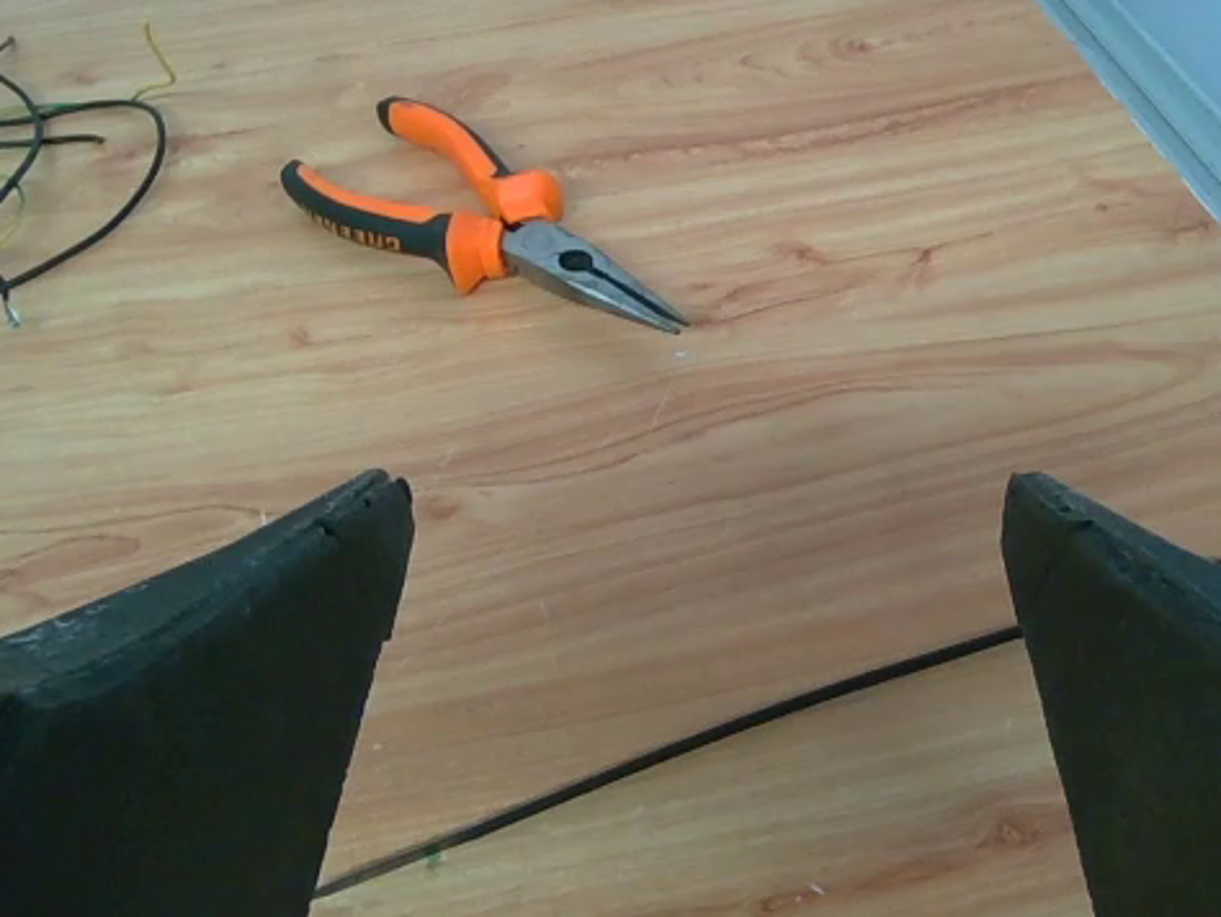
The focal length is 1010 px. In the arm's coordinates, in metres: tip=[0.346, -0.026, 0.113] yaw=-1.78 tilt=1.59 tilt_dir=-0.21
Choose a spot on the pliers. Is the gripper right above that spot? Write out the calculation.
Pliers: pixel (519, 240)
Where the gripper would land: (697, 752)
Offset right in the image ≈ -0.056 m
Offset up in the image ≈ 0.151 m
Image right, in the arm's axes = (cos(yaw), sin(yaw)) = (cos(-1.78), sin(-1.78)) = (-0.208, -0.978)
Image up, in the arm's axes = (-sin(yaw), cos(yaw)) = (0.978, -0.208)
Move = offset right × image right + offset up × image up = -0.056 × (-0.208, -0.978) + 0.151 × (0.978, -0.208) = (0.159, 0.023) m
New position = tip + move = (0.346, -0.026) + (0.159, 0.023) = (0.505, -0.003) m
Distance to move = √(0.159² + 0.023²) = 0.161 m
Lined up (within 0.02 m)? 0.161 ≥ 0.02, so no
